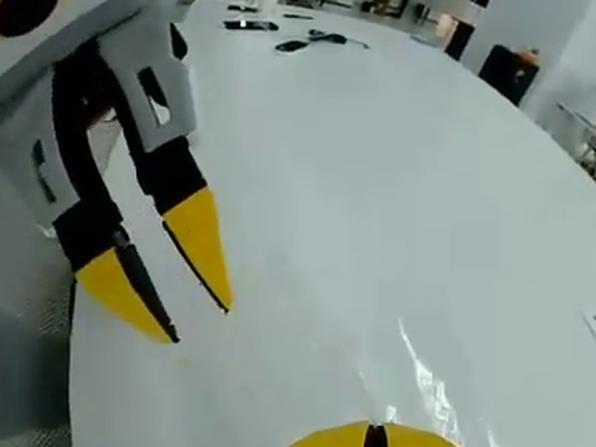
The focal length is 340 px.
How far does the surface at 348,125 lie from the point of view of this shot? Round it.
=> 0.54 m.
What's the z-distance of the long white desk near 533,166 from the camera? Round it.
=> 0.68 m.
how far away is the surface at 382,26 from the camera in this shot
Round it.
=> 1.52 m.
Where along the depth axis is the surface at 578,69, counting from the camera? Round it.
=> 1.94 m.
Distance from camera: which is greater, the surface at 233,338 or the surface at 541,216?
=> The surface at 541,216.
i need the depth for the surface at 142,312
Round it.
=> 0.13 m.
